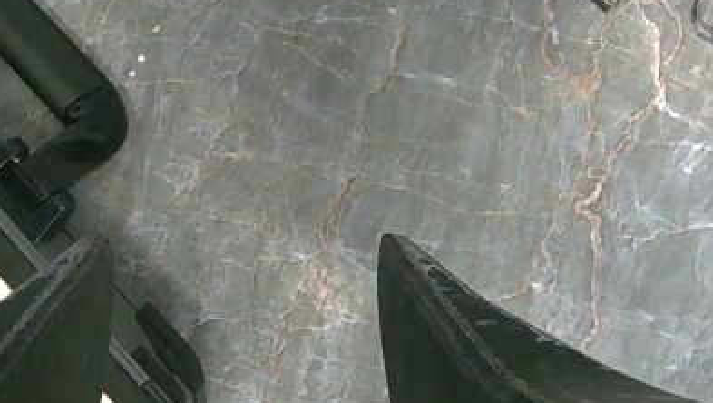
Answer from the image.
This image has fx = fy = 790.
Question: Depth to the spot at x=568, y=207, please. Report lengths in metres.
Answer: Approximately 0.310 m.

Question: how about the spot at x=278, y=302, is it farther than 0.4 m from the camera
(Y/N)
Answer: N.

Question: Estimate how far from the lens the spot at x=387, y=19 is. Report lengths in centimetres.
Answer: That's 30.7 cm.

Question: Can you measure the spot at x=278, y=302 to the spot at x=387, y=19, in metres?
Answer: Best guess: 0.121 m.

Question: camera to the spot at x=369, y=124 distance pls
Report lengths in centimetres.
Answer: Around 31.1 cm.

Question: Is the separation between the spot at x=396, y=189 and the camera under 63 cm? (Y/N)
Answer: Y.

